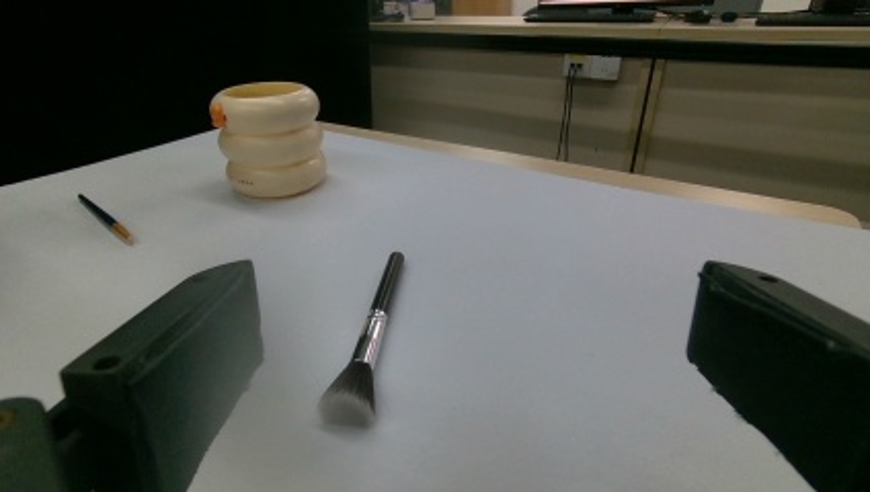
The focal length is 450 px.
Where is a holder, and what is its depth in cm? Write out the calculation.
Location: (267, 140)
Edge pixels: (221, 146), (323, 133)
Apparent size = sqrt((323 - 221)^2 + (146 - 133)^2) = 103 px
True size: about 9.6 cm
Distance from the camera = focal length * true size / apparent size = 450 * 9.6 / 103 = 41.9 cm
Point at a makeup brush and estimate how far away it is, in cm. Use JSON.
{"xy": [366, 341], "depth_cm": 25.1}
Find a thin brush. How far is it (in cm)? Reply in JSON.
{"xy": [105, 218], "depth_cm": 40.2}
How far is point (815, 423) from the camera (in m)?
0.06
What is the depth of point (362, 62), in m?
1.50
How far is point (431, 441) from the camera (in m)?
0.20
